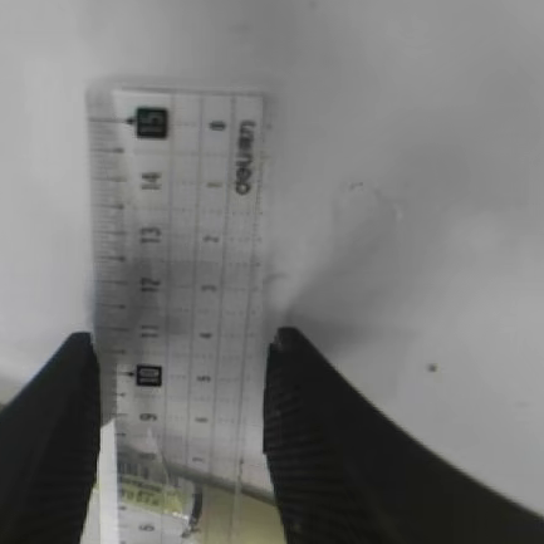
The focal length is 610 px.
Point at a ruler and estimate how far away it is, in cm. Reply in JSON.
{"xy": [175, 153], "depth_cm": 10.0}
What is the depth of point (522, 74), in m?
0.090
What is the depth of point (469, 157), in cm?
9.8
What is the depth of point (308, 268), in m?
0.110
